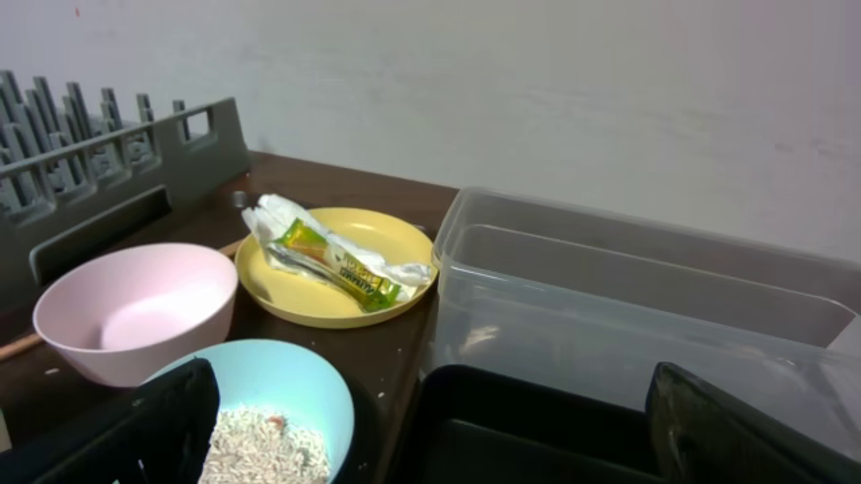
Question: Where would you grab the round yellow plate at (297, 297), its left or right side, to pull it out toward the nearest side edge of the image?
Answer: left

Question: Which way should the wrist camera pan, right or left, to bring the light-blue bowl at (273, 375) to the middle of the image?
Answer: left

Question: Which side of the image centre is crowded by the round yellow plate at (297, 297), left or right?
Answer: left

